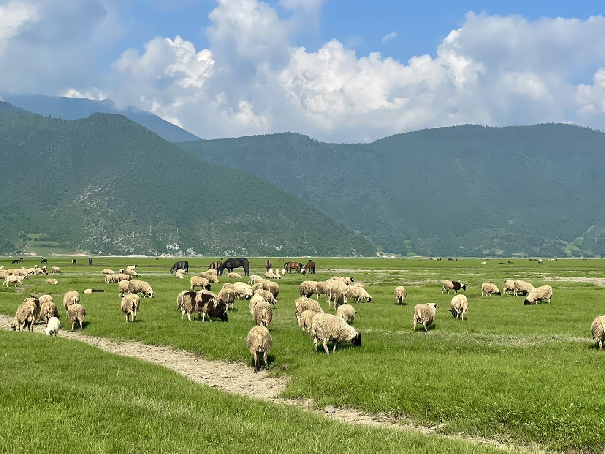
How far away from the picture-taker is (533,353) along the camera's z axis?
684 inches

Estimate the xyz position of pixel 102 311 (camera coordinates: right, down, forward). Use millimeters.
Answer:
(-12781, 5494, 31073)

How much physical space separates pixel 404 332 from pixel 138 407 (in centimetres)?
1520

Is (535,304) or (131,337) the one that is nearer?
(131,337)

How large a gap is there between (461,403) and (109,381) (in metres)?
9.94

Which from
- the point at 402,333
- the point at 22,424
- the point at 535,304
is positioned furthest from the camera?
the point at 535,304

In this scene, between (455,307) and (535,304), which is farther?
(535,304)

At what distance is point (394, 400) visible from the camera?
43.3ft

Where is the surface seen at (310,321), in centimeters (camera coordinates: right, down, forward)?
(36, 430, 2137)

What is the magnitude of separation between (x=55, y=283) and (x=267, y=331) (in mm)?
43033

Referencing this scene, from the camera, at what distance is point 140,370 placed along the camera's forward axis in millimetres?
16098

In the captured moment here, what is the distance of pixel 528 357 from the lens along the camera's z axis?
653 inches

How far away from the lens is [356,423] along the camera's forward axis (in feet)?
39.7

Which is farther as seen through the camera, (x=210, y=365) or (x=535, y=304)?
(x=535, y=304)

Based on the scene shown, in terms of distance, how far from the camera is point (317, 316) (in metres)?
20.1

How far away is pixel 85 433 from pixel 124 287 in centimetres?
3258

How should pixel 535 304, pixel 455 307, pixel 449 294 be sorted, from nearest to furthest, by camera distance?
pixel 455 307
pixel 535 304
pixel 449 294

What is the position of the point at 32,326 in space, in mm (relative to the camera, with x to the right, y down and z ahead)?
(-14367, 5373, 25932)

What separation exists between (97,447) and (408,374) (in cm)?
951

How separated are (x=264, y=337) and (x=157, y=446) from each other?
32.2 ft

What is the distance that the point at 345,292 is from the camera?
3444 centimetres

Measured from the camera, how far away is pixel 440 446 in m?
9.33

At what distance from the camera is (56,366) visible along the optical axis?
616 inches
